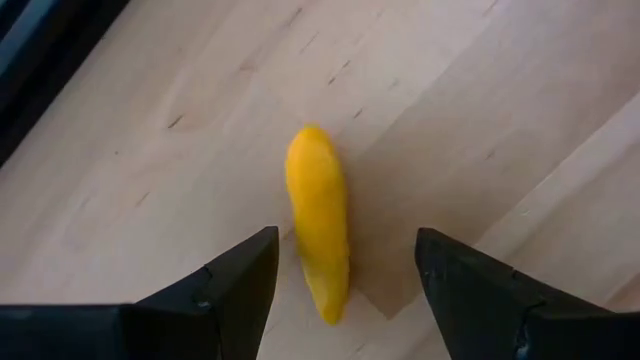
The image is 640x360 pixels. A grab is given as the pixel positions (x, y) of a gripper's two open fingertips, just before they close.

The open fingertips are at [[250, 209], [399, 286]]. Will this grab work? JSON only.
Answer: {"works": true}

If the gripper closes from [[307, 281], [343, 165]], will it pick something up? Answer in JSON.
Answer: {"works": false, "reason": "too_narrow"}

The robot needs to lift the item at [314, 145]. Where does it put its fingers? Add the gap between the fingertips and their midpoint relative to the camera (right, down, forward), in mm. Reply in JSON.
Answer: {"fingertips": [[266, 232], [387, 215]], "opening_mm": 40, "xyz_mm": [1, 13, 106]}

